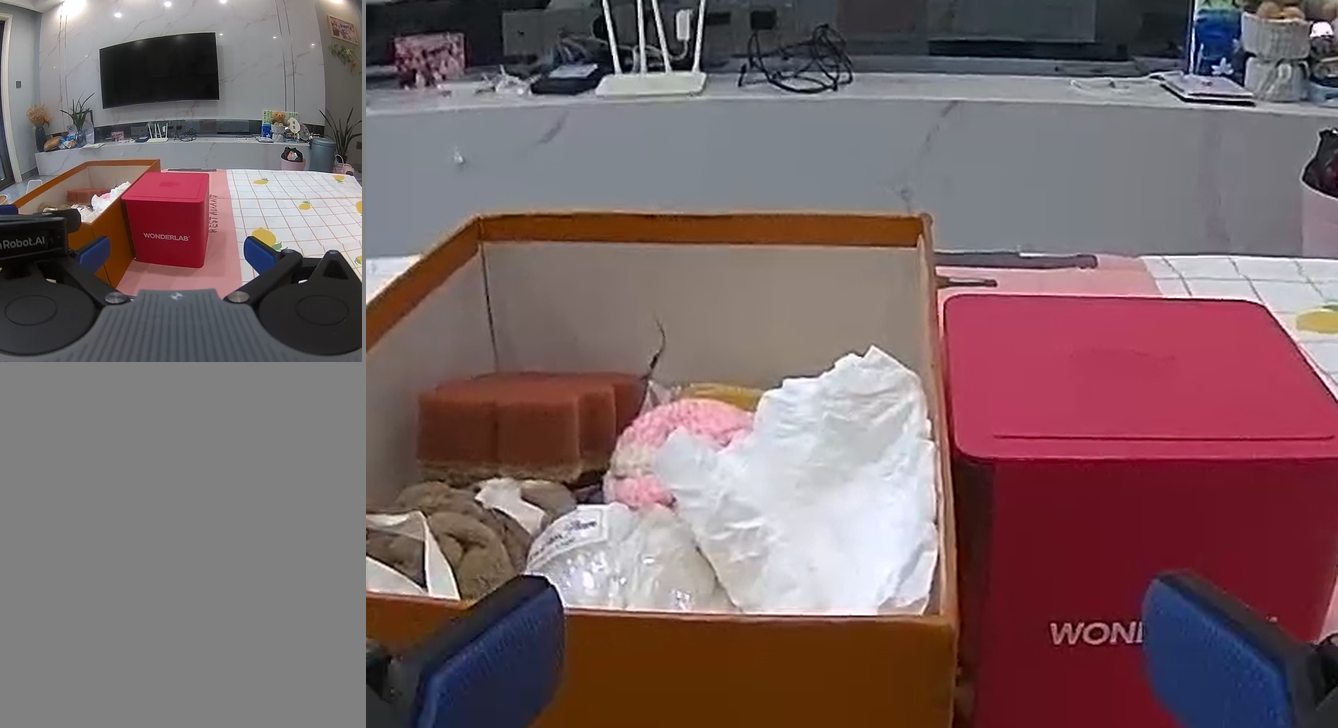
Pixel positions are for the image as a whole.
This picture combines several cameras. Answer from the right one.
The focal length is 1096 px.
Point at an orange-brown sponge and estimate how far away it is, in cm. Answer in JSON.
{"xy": [519, 418], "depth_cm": 37.2}
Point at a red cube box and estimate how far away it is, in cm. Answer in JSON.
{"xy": [1140, 510], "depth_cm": 27.1}
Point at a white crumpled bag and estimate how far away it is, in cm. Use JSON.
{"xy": [811, 488], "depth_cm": 31.8}
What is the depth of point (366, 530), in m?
0.301
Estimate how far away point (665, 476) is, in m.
0.321
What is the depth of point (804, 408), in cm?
33.4
